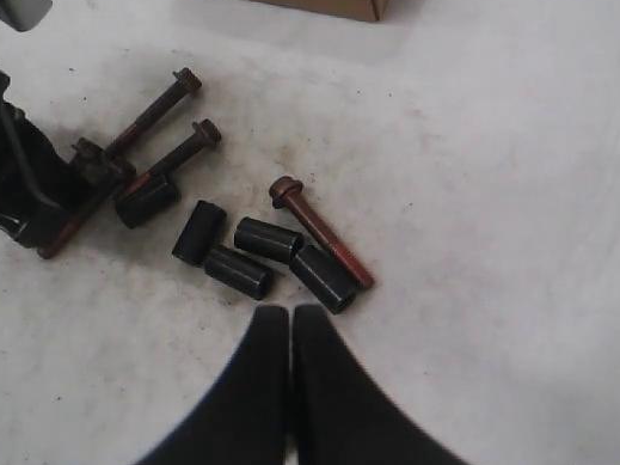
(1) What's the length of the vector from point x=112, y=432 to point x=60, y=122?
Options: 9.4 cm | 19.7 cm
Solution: 19.7 cm
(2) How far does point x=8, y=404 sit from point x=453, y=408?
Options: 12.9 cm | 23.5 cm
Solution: 23.5 cm
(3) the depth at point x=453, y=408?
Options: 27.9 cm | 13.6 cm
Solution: 27.9 cm
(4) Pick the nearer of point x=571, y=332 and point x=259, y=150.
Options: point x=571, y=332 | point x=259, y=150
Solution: point x=571, y=332
